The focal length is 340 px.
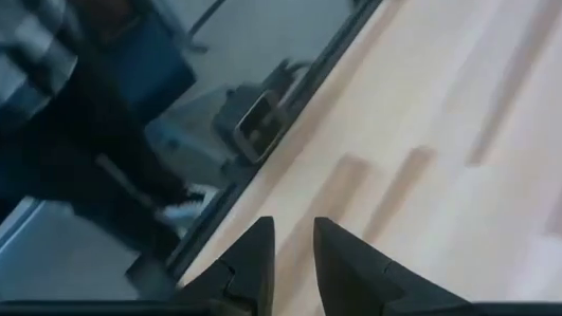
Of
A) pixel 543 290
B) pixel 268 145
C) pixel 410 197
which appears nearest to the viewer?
pixel 543 290

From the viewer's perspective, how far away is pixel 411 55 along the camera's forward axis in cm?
30.5

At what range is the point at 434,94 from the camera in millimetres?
275

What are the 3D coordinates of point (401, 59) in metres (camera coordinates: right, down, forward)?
(0.103, -0.084, 0.305)

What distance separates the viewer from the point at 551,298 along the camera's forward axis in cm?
18.6

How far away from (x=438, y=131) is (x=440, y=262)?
97mm

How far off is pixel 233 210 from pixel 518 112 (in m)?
0.217

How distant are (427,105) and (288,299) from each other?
0.179 m

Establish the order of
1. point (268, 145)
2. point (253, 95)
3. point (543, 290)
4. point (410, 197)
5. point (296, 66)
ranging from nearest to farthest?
point (543, 290) < point (410, 197) < point (253, 95) < point (268, 145) < point (296, 66)

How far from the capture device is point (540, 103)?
24.7 cm

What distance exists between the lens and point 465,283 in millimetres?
200

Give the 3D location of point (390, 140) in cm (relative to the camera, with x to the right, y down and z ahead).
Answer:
(8.2, -1.3, 26.5)

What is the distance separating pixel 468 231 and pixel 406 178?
2.02 inches

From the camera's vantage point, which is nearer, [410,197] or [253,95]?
[410,197]

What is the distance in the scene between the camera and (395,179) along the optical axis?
0.812 ft

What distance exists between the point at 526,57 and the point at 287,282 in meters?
0.243

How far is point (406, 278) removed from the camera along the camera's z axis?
6.7cm

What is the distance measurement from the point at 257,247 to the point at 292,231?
17.1cm

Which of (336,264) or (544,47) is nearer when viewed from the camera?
(336,264)

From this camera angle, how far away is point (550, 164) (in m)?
0.223

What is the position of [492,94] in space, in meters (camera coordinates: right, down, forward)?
(0.155, -0.046, 0.261)

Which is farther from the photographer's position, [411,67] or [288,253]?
[411,67]

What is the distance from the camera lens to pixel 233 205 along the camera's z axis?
27.5 centimetres
